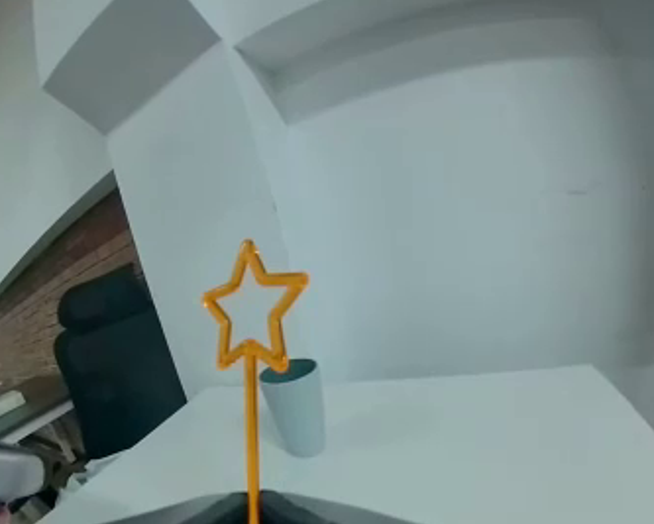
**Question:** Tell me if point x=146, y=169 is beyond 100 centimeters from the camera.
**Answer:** no

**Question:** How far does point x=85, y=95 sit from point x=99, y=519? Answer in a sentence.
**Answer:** From point x=99, y=519 to point x=85, y=95 it is 87.0 centimeters.

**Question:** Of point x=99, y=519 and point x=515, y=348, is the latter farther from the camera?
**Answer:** yes

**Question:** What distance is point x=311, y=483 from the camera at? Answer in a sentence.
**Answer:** The photo places point x=311, y=483 at a depth of 27.7 centimeters.

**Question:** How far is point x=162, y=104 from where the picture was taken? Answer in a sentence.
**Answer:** Point x=162, y=104 appears at a camera distance of 59.5 centimeters.

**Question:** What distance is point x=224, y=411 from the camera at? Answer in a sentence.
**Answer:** In camera coordinates, point x=224, y=411 has a depth of 49.0 centimeters.

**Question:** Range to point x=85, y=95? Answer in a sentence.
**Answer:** Judging by eye, point x=85, y=95 is 55.7 centimeters from the camera.

